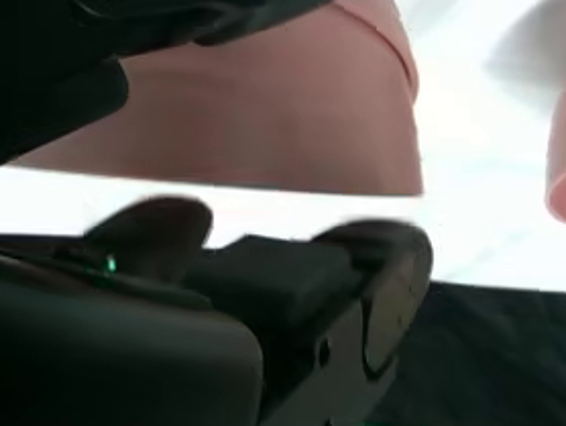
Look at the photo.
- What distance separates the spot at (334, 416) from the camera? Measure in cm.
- About 12.7 cm
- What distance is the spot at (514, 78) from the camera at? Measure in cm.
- About 32.4 cm
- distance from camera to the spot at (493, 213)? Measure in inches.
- About 18.7 in
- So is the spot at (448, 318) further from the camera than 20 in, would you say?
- Yes
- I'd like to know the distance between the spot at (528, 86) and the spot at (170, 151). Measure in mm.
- About 224 mm
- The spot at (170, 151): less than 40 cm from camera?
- Yes
